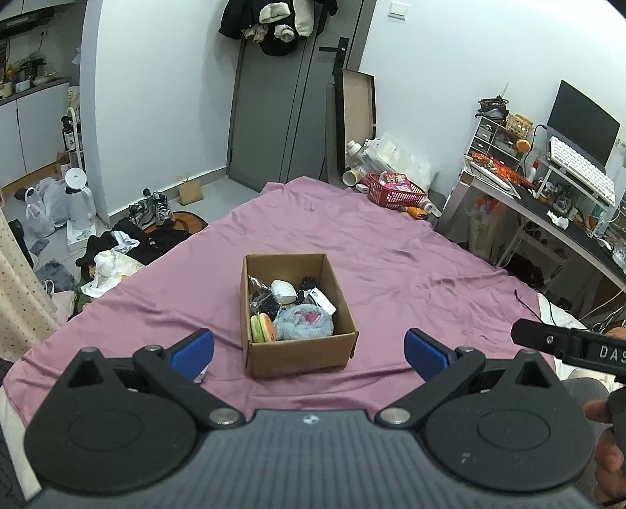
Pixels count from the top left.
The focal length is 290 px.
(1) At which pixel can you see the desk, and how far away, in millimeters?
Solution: 545,222, 660 mm
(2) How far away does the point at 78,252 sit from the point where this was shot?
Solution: 1063 mm
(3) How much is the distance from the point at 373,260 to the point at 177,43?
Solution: 1378 mm
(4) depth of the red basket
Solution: 930 mm
